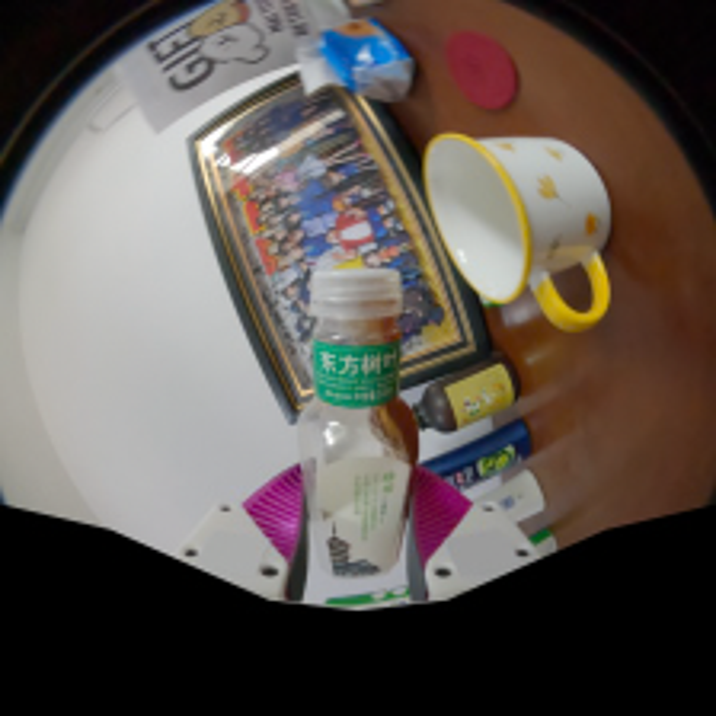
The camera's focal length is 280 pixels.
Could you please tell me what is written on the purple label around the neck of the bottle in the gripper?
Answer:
The label around the bottle's neck is actually green, and it reads 东方树叶.
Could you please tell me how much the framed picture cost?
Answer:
I'm sorry, but I can't tell the picture's price from this photo.
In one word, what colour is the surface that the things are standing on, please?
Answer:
Brown
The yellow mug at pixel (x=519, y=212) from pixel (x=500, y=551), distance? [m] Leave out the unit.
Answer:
0.121
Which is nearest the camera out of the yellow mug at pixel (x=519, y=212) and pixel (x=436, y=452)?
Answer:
yellow mug at pixel (x=519, y=212)
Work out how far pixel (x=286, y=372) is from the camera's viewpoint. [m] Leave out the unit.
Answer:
0.436
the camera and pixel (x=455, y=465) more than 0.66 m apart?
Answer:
no
